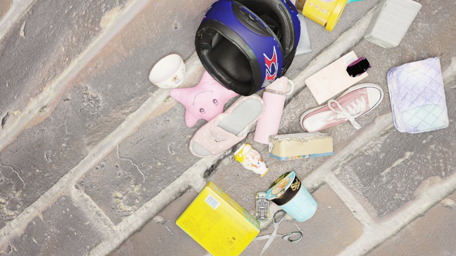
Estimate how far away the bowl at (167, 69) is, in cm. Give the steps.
Edge pixels: (150, 72), (185, 72)
True span parallel to the image plane ≈ 10.4 cm
Span in the image = 185 - 150 = 35 px
Focal length ≈ 330 px
Distance = focal length · true span / span in the image = 330 · 10.4 / 35 = 98.1 cm
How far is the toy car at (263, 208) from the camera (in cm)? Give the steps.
Edge pixels: (262, 191), (262, 221)
True span parallel to the image plane ≈ 9.2 cm
Span in the image = 221 - 191 = 30 px
Distance = focal length · true span / span in the image = 330 · 9.2 / 30 = 101.2 cm
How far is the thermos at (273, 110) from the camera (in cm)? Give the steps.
Edge pixels: (283, 76), (259, 142)
True span parallel to the image plane ≈ 20.6 cm
Span in the image = √((283 - 259)² + (142 - 76)²) = 70 px
Distance = focal length · true span / span in the image = 330 · 20.6 / 70 = 97.1 cm
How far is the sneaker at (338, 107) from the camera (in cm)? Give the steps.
Edge pixels: (304, 129), (382, 89)
True span parallel to the image plane ≈ 24.1 cm
Span in the image = √((382 - 304)² + (129 - 89)²) = 88 px
Distance = focal length · true span / span in the image = 330 · 24.1 / 88 = 90.4 cm
